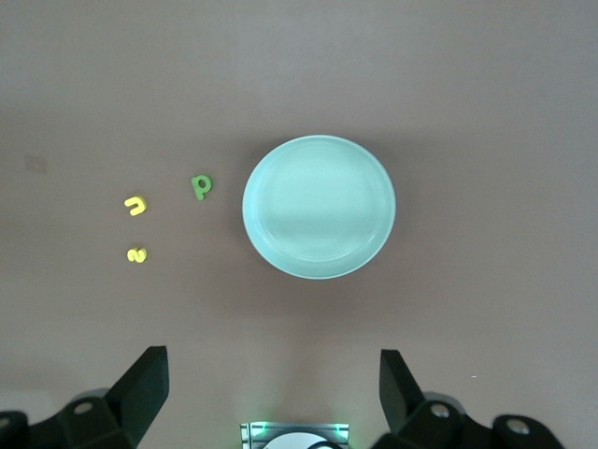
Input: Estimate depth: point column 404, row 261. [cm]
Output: 52.3 centimeters.
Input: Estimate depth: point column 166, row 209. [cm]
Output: 50.4 centimeters.
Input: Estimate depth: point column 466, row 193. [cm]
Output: 48.4 centimeters.
